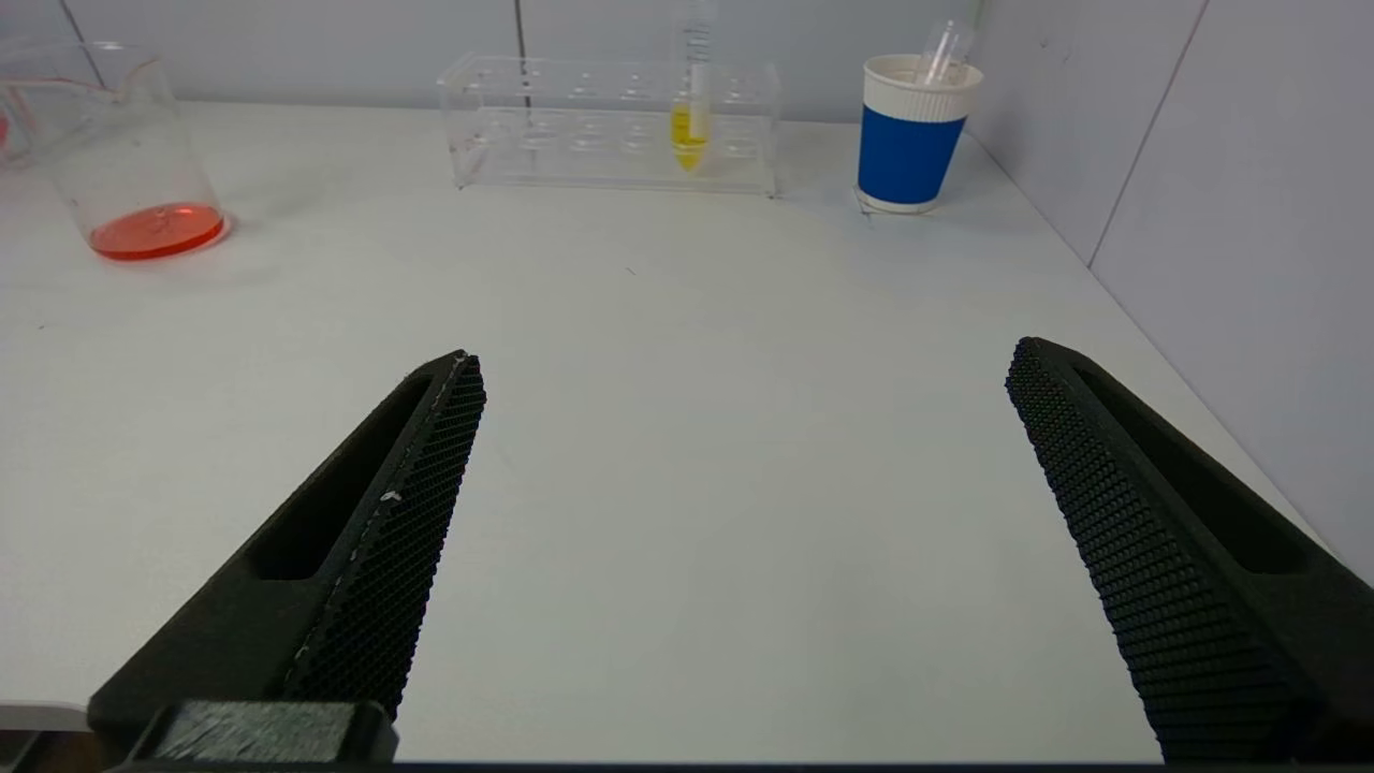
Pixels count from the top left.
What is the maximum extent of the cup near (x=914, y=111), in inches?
4.3 in
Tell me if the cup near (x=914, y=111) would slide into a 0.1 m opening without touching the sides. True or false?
true
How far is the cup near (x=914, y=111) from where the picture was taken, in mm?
449 mm
